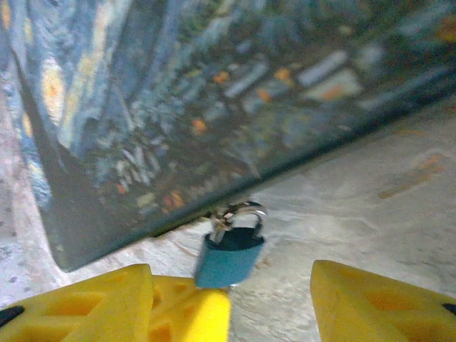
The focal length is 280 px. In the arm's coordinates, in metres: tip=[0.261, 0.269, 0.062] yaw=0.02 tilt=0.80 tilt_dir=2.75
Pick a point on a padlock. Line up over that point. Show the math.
Padlock: pixel (229, 258)
Where the gripper would land: (301, 236)
Error right in the picture ≈ -0.011 m
Error up in the picture ≈ 0.000 m
Picture right, in the arm's axes = (cos(yaw), sin(yaw)) = (cos(0.02), sin(0.02)) = (1.000, 0.020)
Picture up, in the arm's axes = (-sin(yaw), cos(yaw)) = (-0.020, 1.000)
Move = error right · picture right + error up · picture up = -0.011 · (1.000, 0.020) + 0.000 · (-0.020, 1.000) = (-0.011, 0.000) m
Goal = tip + move = (0.261, 0.269) + (-0.011, 0.000) = (0.250, 0.269) m
Distance to move = √((-0.011)² + 0.000²) = 0.011 m
Already lined up (within 0.02 m)? 0.011 < 0.02, so yes
